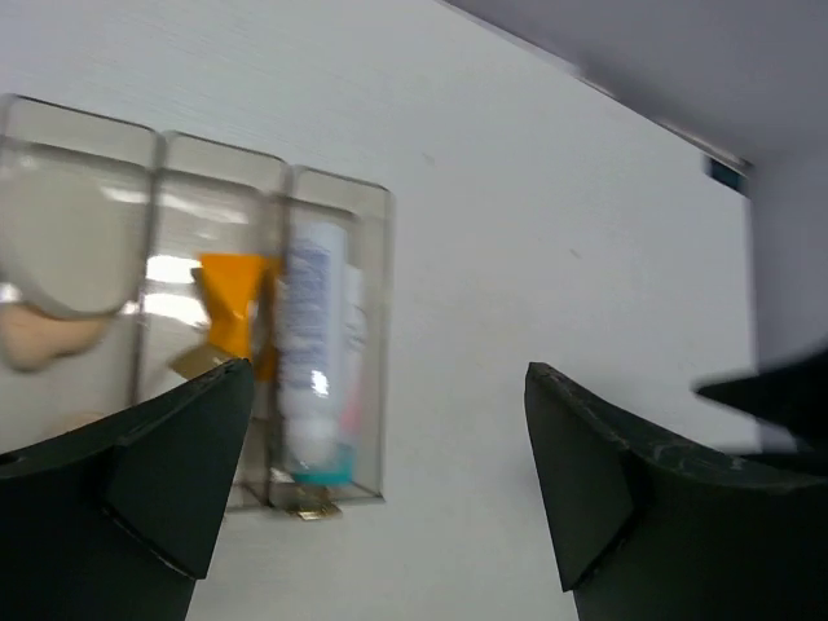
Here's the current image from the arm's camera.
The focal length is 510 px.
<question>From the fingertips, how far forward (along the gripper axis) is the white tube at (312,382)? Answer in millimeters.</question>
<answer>84 mm along the approach axis.</answer>
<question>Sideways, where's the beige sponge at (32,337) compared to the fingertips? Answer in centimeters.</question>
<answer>20.0 cm to the left, approximately.</answer>
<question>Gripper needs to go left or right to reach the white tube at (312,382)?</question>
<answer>Left, no doubt.</answer>
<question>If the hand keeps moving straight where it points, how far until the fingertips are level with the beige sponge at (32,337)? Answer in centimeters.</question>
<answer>That'd be 8.3 cm.</answer>
